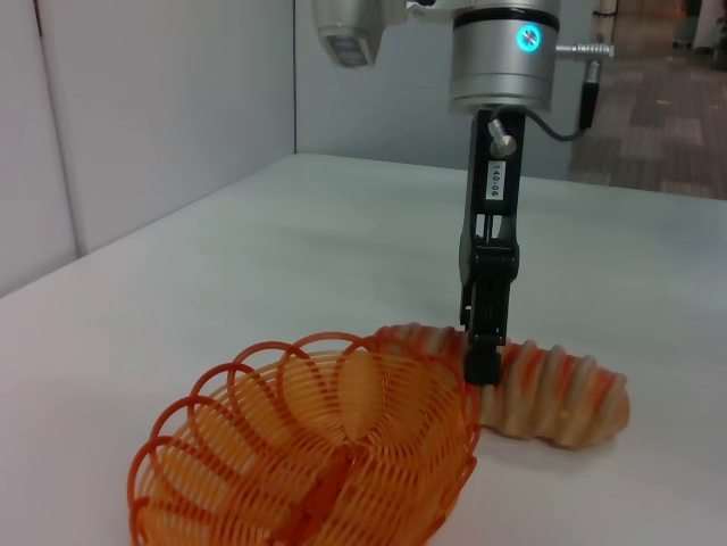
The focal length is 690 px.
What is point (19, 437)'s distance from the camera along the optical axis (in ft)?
1.192

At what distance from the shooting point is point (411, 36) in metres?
0.809

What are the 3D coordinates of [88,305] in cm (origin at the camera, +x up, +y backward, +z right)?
(-2.1, -49.9, -19.2)

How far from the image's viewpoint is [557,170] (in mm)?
828

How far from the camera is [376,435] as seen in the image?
351 mm

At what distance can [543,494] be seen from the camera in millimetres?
328

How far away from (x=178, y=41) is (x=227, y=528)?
49.2cm

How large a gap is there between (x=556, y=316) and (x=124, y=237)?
37.7cm

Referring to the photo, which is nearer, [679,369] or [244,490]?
[244,490]

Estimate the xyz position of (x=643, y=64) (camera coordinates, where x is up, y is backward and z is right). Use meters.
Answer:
(1.440, -4.744, 1.951)

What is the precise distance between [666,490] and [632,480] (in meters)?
0.015

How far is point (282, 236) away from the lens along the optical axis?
24.75 inches

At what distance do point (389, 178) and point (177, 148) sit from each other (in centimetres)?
24.9

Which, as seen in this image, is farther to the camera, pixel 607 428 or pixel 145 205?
pixel 145 205

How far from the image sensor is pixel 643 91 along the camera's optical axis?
4012 mm

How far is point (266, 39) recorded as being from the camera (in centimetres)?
78.5

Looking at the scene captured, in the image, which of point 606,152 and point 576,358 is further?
point 606,152

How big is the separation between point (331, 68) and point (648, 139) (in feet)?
8.785

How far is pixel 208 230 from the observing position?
642 mm

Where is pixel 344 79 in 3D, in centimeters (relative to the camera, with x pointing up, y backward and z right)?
(24.2, -85.0, -1.4)

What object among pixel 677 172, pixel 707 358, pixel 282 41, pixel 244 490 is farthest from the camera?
pixel 677 172

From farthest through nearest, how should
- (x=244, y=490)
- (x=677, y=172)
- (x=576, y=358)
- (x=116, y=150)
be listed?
(x=677, y=172) → (x=116, y=150) → (x=576, y=358) → (x=244, y=490)

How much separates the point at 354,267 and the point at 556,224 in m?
0.221
